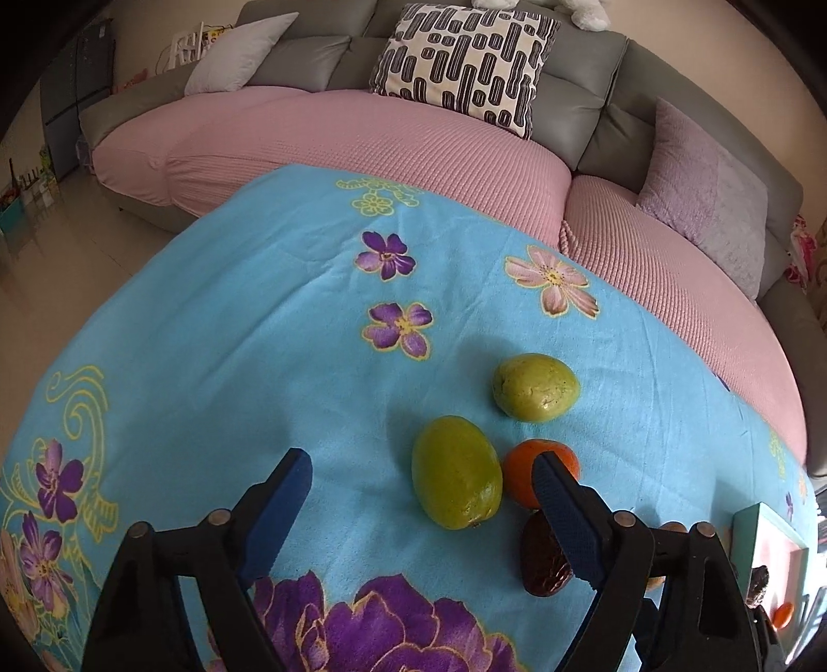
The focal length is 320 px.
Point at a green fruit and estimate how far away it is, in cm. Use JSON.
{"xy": [455, 465], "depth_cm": 12.3}
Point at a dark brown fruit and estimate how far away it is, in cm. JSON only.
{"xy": [544, 565], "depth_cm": 11.2}
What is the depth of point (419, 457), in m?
0.130
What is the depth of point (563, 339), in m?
0.207
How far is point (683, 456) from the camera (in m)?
0.177
